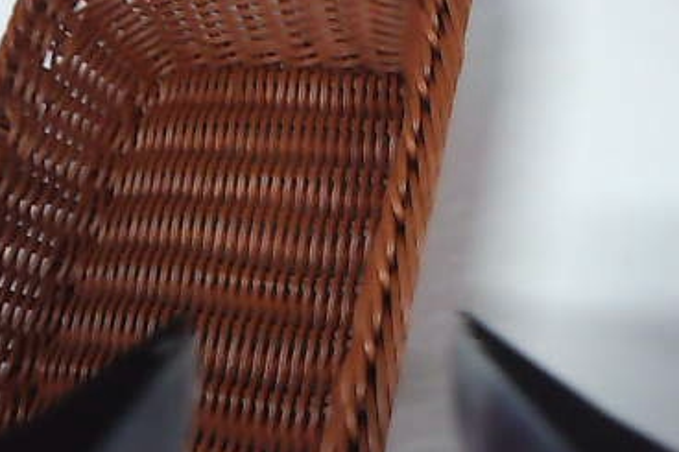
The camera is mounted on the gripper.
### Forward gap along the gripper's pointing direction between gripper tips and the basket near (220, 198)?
I'd say 0.199 metres.

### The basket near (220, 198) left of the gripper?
Yes.

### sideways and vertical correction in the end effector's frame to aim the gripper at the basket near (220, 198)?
Shift 0.042 metres to the left and 0.060 metres down.

